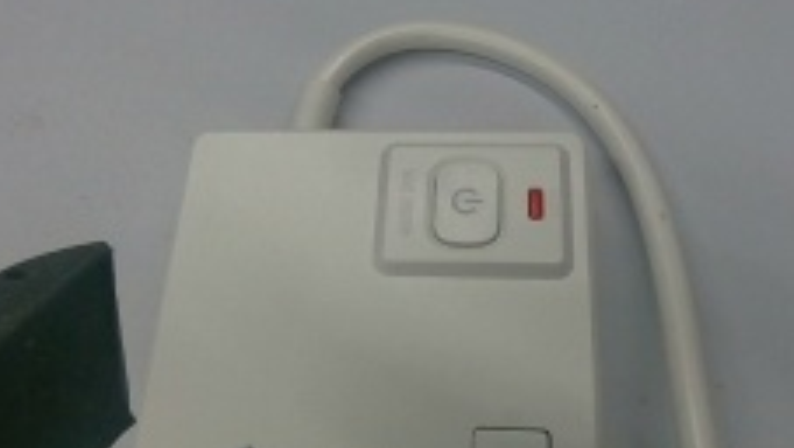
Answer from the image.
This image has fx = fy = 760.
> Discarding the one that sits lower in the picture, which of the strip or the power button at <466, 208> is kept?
The power button.
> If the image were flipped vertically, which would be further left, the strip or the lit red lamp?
The strip.
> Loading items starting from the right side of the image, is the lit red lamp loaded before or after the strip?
Before.
